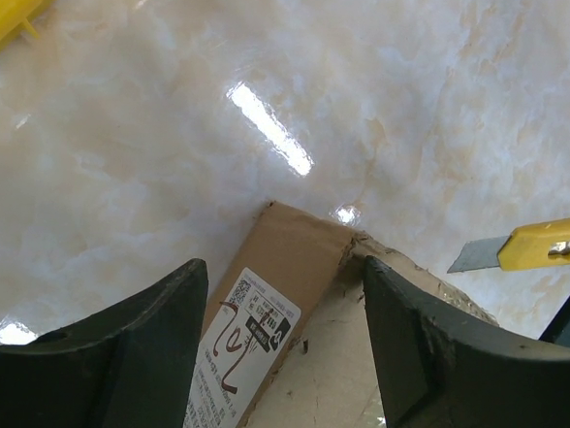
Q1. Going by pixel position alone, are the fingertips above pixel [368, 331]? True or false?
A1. true

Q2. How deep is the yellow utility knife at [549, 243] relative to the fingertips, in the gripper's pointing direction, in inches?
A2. 0.3 inches

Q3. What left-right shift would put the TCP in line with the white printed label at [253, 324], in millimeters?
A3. left by 14 millimeters

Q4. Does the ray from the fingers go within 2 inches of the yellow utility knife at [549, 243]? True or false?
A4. false

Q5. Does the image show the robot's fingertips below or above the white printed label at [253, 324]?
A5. above

